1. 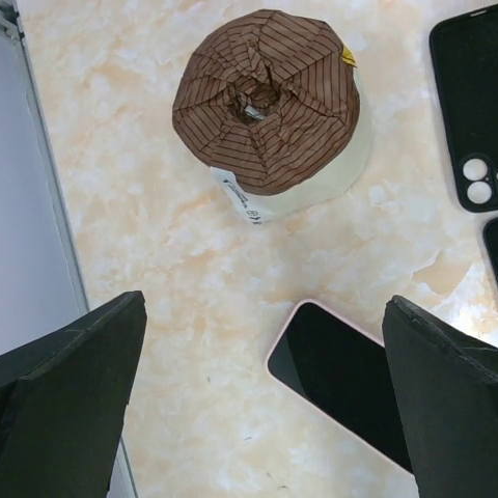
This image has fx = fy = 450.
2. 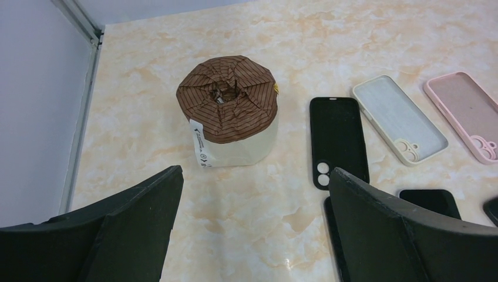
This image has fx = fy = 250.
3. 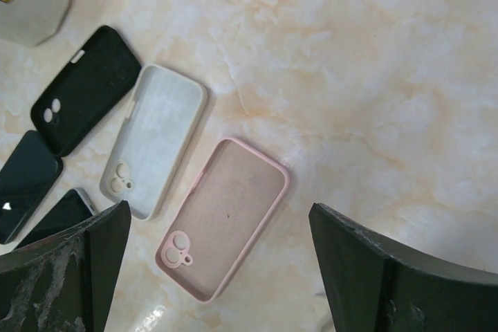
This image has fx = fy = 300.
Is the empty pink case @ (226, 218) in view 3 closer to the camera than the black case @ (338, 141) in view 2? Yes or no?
yes

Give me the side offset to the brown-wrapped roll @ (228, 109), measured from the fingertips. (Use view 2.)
1.1 in to the left

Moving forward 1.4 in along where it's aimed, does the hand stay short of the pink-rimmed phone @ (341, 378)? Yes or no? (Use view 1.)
yes

